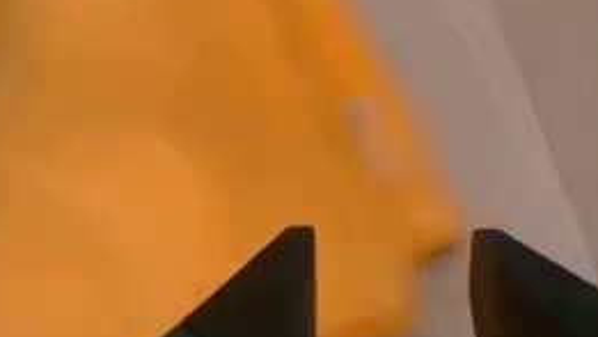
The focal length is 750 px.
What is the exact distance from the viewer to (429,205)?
189 mm

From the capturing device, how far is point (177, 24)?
0.21 m

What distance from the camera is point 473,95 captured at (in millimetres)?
194

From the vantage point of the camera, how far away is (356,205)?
7.52 inches

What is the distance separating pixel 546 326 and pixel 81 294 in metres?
0.14

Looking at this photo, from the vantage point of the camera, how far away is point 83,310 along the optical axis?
0.20 m

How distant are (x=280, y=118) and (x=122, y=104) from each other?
44 mm

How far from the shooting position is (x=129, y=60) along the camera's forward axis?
20.7 cm

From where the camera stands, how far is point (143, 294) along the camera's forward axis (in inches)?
7.66

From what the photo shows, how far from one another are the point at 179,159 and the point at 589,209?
0.349 feet

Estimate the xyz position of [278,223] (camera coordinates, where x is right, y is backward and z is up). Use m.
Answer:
(-0.005, -0.193, -0.014)

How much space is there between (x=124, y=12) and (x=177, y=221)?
0.198ft

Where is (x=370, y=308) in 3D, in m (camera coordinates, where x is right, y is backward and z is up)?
(0.018, -0.186, -0.034)

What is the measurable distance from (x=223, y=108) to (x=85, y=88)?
0.04 metres

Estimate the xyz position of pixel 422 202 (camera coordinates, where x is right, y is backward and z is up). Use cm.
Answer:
(3.1, -18.9, -0.9)

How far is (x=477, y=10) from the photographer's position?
0.20 m

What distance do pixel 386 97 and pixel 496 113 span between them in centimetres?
2.9

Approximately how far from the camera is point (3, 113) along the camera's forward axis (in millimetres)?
210
